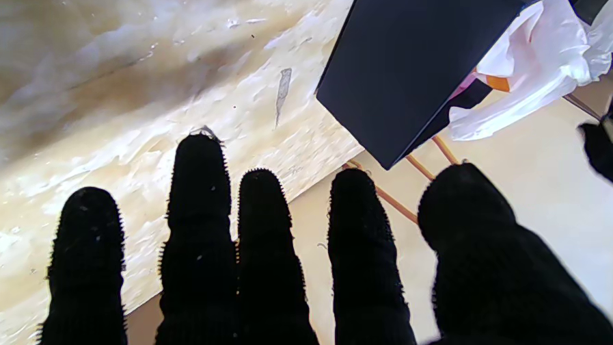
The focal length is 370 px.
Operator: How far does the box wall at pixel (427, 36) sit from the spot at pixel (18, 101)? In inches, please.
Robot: About 6.8 in
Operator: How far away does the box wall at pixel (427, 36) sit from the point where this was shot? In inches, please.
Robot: About 7.2 in
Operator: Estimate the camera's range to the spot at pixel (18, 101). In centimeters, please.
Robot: About 12.1 cm
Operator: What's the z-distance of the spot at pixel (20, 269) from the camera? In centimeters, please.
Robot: About 19.9 cm
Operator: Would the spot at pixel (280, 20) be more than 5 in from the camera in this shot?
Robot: Yes
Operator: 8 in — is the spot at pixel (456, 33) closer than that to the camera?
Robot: Yes
